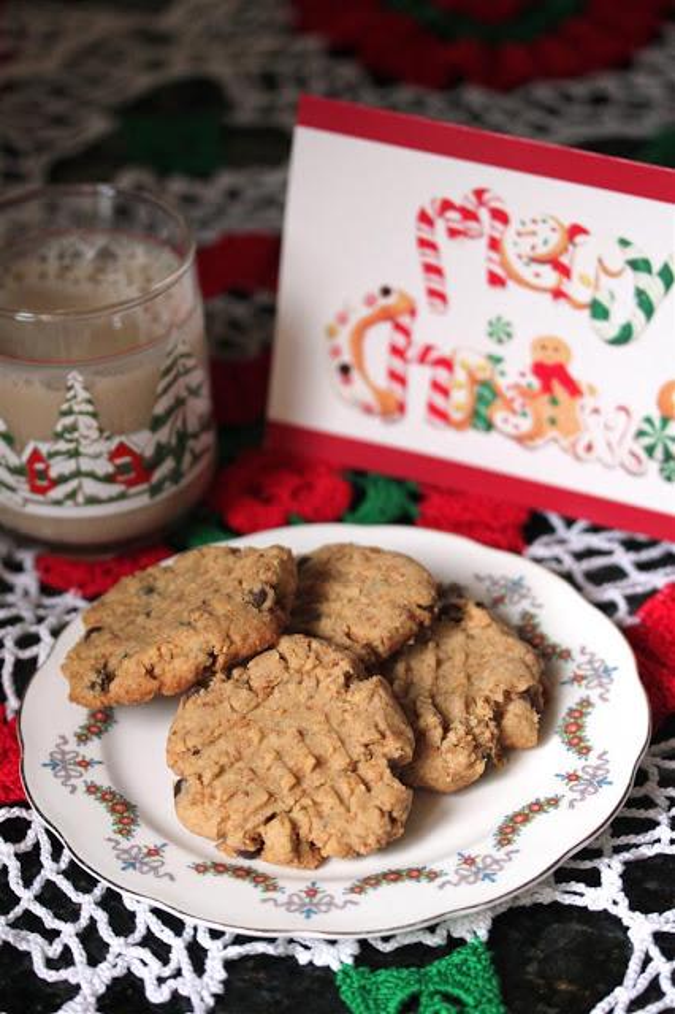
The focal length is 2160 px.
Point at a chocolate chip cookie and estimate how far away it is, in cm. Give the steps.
Pixel: (293, 756)
Edges: (167, 753), (408, 759)
Span in pixels = sqrt((408 - 167)^2 + (759 - 753)^2) = 241 px
Actual span: about 6.5 cm
Depth = focal length * actual span / span in pixels = 2160 * 6.5 / 241 = 58.3 cm
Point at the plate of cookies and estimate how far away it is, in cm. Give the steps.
Pixel: (333, 729)
Edges: (24, 748), (647, 710)
Span in pixels = sqrt((647 - 24)^2 + (748 - 710)^2) = 624 px
Actual span: about 17.3 cm
Depth = focal length * actual span / span in pixels = 2160 * 17.3 / 624 = 59.9 cm
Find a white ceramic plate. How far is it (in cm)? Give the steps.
Pixel: (439, 834)
Edges: (54, 829), (648, 720)
Span in pixels = sqrt((648 - 54)^2 + (829 - 720)^2) = 604 px
Actual span: about 16.7 cm
Depth = focal length * actual span / span in pixels = 2160 * 16.7 / 604 = 59.7 cm
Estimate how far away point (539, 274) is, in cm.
67.7
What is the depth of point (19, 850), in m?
0.605
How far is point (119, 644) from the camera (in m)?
0.615
